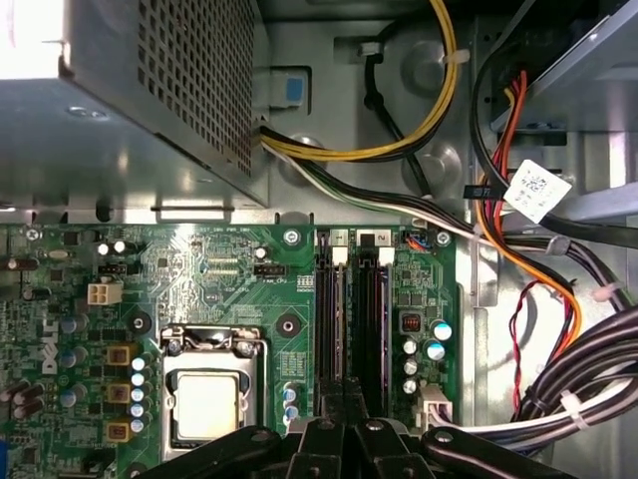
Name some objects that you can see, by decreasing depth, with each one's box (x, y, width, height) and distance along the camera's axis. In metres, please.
black cable bundle: [364, 13, 76, 184]; 0.201 m
green motherboard: [0, 225, 459, 254]; 0.188 m
black cable bundle: [480, 306, 158, 147]; 0.124 m

